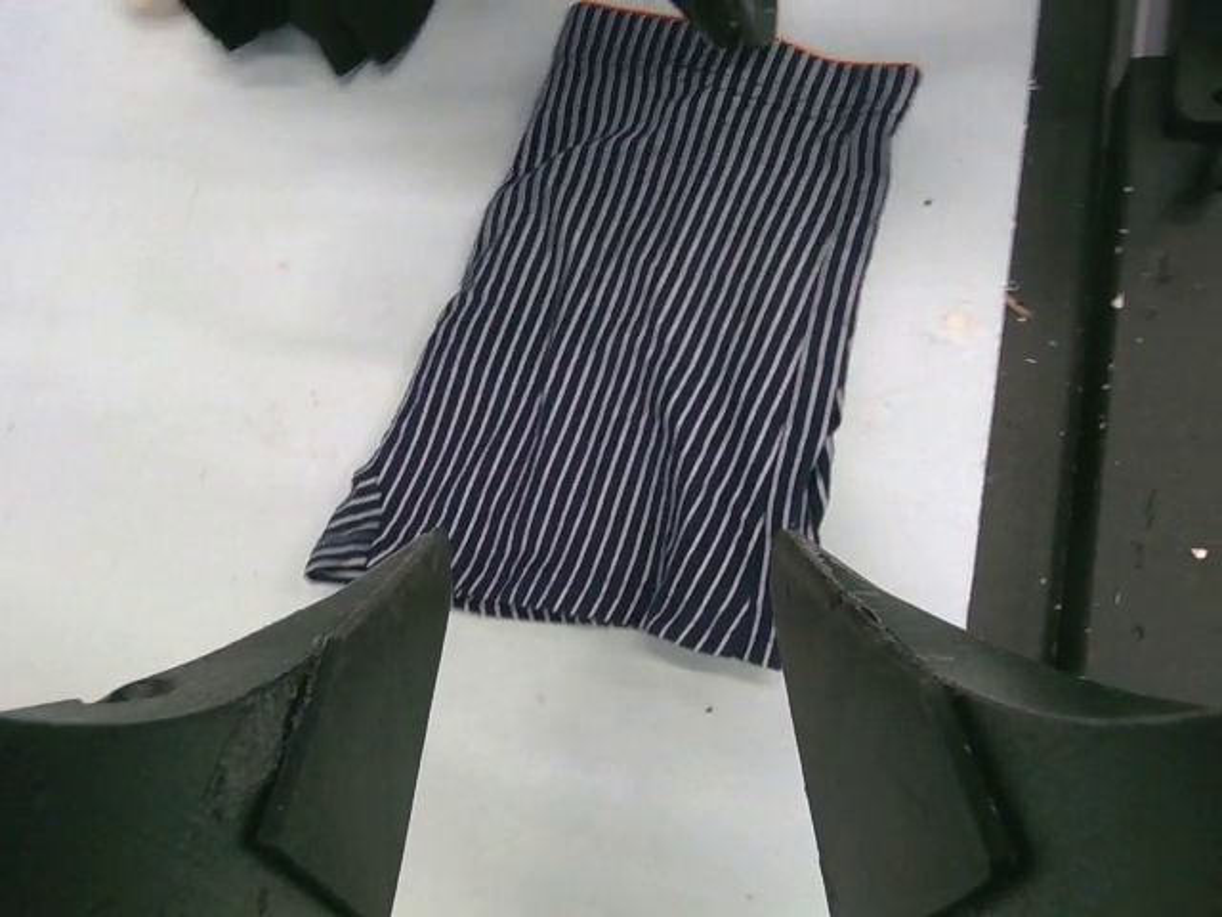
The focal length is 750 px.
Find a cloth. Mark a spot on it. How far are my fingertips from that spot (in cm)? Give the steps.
Where the fingertips would meet: pixel (608, 553), depth ≈ 14.9 cm
Cloth: pixel (617, 419), depth ≈ 29.4 cm
Forward = object depth - fingertip depth = 29.4 - 14.9 = 14.5 cm
Right of the fingertips ≈ 0.2 cm
Down from the fingertips ≈ -3.5 cm
Total distance = √(forward² + right² + down²) = √(14.5² + 0.2² + (-3.5)²) = 14.9 cm
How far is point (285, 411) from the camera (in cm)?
34.5
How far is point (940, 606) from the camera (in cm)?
26.2
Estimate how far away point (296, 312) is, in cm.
35.5
